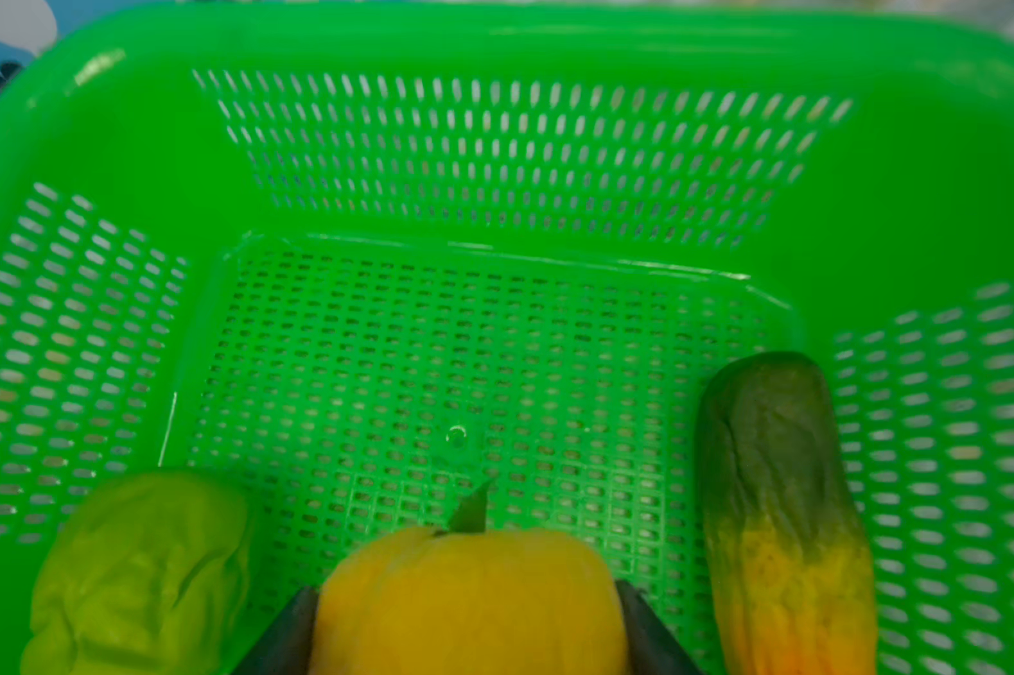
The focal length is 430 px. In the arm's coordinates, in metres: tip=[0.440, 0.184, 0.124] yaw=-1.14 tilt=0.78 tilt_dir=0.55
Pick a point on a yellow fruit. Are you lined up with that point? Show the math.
Yellow fruit: at (472, 655)
Where the gripper would land if lowered vertically: (451, 607)
Error right in the image ≈ 0.006 m
Error up in the image ≈ -0.002 m
Image right, in the arm's axes = (cos(yaw), sin(yaw)) = (cos(-1.14), sin(-1.14)) = (0.418, -0.909)
Image up, in the arm's axes = (-sin(yaw), cos(yaw)) = (0.909, 0.418)
Move = error right * image right + error up * image up = 0.006 * (0.418, -0.909) + (-0.002) * (0.909, 0.418) = (0.001, -0.006) m
Goal = tip + move = (0.440, 0.184) + (0.001, -0.006) = (0.441, 0.178) m
Distance to move = sqrt(0.001^2 + (-0.006)^2) = 0.006 m
Lined up (within 0.02 m)? 0.006 < 0.02, so yes
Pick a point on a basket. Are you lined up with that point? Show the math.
Basket: at (472, 155)
Where the gripper would land if lowered vertically: (451, 607)
Error right in the image ≈ 0.003 m
Error up in the image ≈ 0.154 m
Image right, in the arm's axes = (cos(yaw), sin(yaw)) = (cos(-1.14), sin(-1.14)) = (0.418, -0.909)
Image up, in the arm's axes = (-sin(yaw), cos(yaw)) = (0.909, 0.418)
Move = error right * image right + error up * image up = 0.003 * (0.418, -0.909) + 0.154 * (0.909, 0.418) = (0.141, 0.062) m
Goal = tip + move = (0.440, 0.184) + (0.141, 0.062) = (0.581, 0.246) m
Distance to move = sqrt(0.141^2 + 0.062^2) = 0.154 m
Lined up (within 0.02 m)? 0.154 >= 0.02, so no
